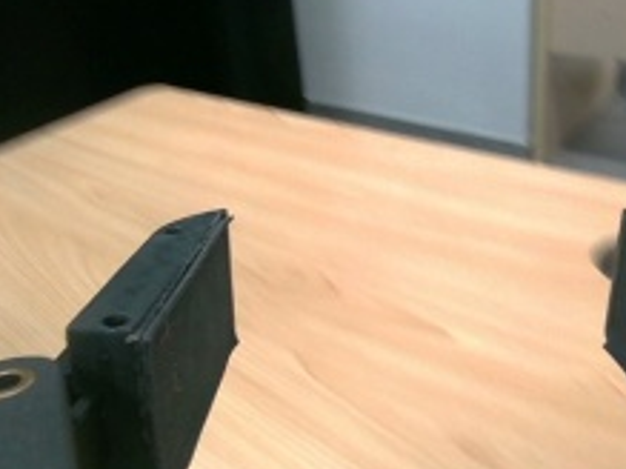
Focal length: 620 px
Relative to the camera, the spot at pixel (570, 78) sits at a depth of 5.1 ft.
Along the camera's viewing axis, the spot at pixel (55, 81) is 4.5 ft out.
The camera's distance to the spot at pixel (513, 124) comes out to 5.1 ft.
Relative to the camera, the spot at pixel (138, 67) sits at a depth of 4.9 ft.
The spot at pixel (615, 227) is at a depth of 1.2 ft.
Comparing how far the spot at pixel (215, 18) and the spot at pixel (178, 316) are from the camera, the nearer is the spot at pixel (178, 316).
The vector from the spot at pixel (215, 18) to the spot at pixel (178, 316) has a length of 5.2 ft.
